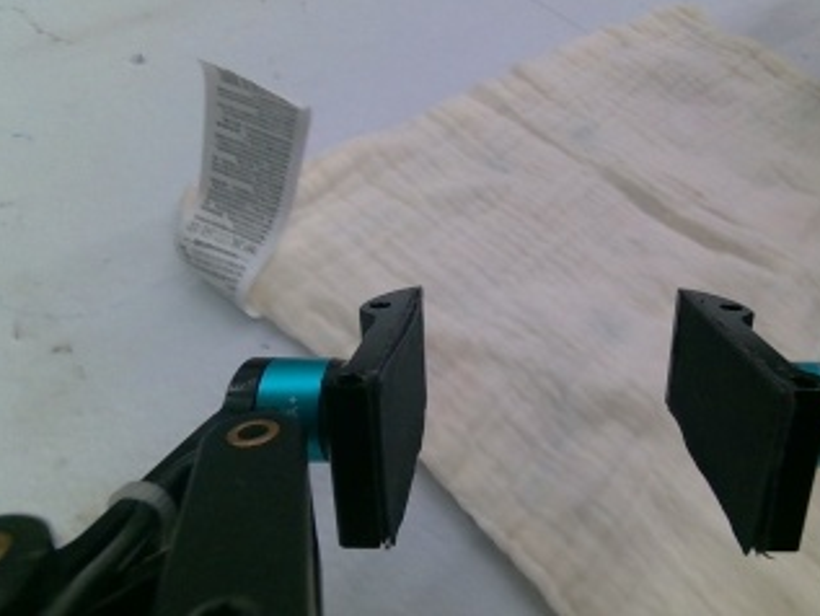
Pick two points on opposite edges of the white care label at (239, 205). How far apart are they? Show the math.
True size: about 6.3 cm
Endpoints: (227, 295), (257, 87)
Apparent size = sqrt((257 - 227)^2 + (295 - 87)^2) = 210 px
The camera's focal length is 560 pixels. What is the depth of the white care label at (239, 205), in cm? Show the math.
Depth = focal length * true size / apparent size = 560 * 6.3 / 210 = 16.8 cm
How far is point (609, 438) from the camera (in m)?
0.173
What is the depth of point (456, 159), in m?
0.233
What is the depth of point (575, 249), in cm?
21.4
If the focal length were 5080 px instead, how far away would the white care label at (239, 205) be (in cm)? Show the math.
Depth = focal length * true size / apparent size = 5080 * 6.3 / 210 = 152.4 cm
